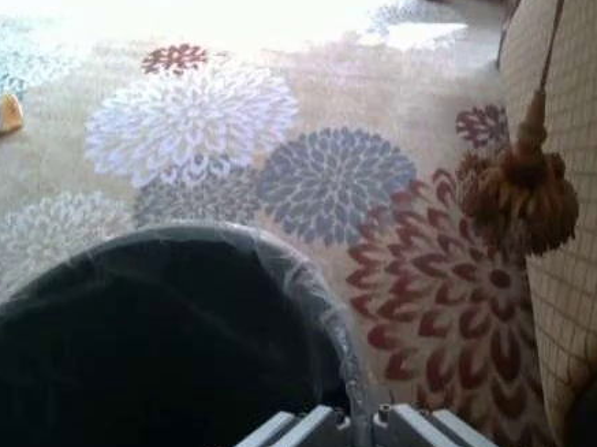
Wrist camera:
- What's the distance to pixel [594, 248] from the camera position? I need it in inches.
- It's 18.9in away.
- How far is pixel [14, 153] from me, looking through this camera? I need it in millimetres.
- Estimated at 1166mm.
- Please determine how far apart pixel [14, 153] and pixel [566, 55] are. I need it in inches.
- Estimated: 48.4in.
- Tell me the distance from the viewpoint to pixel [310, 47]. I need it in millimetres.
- The depth is 1534mm.
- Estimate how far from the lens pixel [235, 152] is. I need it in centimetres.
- 111.8cm.
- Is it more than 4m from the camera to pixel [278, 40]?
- No
